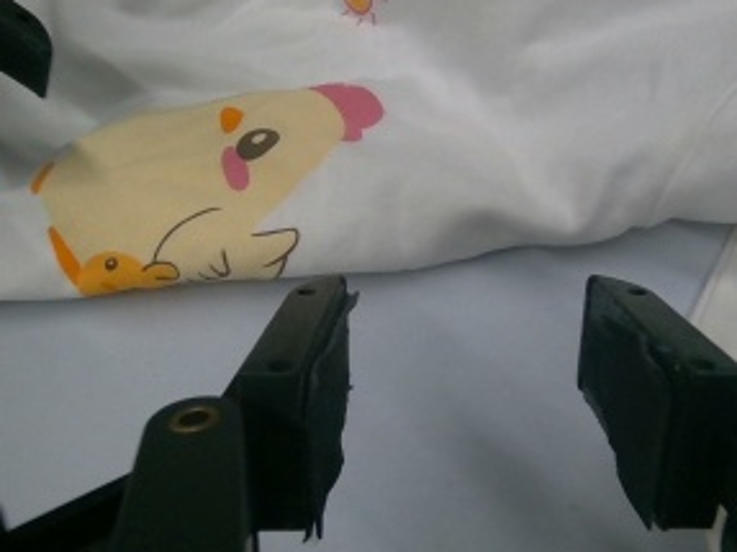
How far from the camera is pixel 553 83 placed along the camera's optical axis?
0.591ft

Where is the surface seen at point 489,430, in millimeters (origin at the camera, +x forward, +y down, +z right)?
(132, 37, 29)

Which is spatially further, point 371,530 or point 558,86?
point 558,86

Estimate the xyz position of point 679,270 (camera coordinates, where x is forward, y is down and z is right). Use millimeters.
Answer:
(140, -1, 82)

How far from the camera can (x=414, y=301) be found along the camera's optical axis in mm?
153

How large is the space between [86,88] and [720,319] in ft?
0.769

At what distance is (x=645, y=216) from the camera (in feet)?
0.494

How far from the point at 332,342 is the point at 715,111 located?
14.8 cm

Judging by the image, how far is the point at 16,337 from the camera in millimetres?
177

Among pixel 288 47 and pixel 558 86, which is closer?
pixel 558 86

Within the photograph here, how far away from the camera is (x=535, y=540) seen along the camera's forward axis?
11.8 cm

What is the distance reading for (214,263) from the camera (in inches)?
6.47

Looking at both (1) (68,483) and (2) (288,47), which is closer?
(1) (68,483)

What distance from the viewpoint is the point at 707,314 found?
0.435 feet

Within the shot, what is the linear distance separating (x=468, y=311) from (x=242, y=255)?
0.066 metres

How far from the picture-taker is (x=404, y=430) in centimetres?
13.7

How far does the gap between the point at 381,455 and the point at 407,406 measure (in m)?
0.013

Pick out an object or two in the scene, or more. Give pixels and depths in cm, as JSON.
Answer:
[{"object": "cloth", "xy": [594, 116], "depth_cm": 17.1}]
